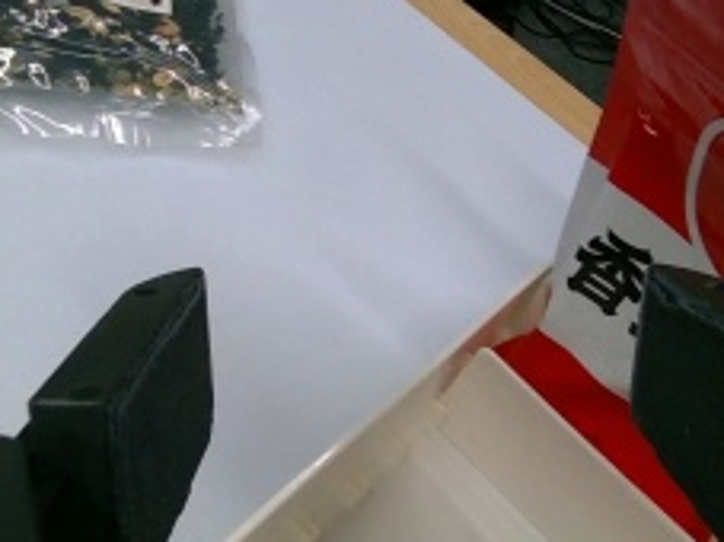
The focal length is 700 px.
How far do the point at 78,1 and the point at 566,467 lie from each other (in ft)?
1.061

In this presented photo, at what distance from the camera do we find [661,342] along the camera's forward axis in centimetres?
9.1

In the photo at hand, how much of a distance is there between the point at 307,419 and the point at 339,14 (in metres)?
0.289

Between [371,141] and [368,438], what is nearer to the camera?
[368,438]

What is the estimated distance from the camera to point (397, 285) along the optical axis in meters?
0.332

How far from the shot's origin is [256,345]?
0.965 ft

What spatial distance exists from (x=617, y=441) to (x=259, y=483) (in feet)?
0.424

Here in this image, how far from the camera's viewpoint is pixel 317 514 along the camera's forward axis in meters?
0.238

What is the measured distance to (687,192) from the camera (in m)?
0.202

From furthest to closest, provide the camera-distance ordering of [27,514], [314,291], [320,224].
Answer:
1. [320,224]
2. [314,291]
3. [27,514]

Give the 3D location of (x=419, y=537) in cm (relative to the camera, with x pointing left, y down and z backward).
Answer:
(-2.1, 9.9, -25.8)

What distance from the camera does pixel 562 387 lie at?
248mm

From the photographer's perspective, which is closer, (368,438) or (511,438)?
(368,438)

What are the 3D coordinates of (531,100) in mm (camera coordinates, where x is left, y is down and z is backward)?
(-116, -117, -472)

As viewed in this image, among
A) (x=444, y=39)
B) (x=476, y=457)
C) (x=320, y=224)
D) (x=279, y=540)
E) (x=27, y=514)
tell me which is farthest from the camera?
(x=444, y=39)

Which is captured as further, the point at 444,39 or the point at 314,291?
the point at 444,39

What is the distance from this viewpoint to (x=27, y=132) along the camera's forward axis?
33.2 centimetres

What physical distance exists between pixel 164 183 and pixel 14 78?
8.6 cm

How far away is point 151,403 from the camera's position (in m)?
0.073

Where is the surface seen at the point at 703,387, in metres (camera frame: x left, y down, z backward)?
(-0.041, 0.014, -0.083)

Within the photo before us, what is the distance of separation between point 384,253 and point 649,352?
250mm

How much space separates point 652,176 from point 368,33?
0.933 ft

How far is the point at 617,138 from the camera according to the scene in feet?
0.714
